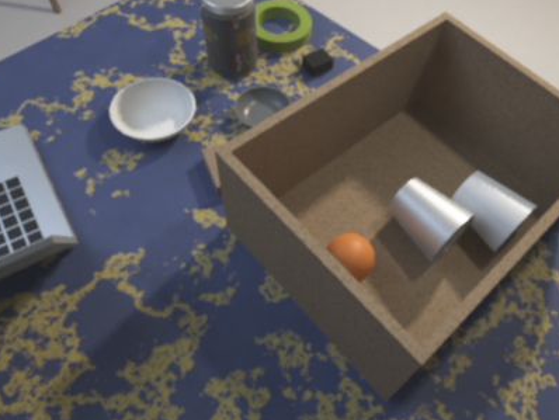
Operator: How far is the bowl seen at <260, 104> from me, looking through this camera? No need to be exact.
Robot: 80 centimeters
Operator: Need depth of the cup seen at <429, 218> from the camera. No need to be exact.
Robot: 61 centimeters
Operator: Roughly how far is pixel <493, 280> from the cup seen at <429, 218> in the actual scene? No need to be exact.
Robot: 16 centimeters
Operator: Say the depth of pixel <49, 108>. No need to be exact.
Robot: 79 centimeters
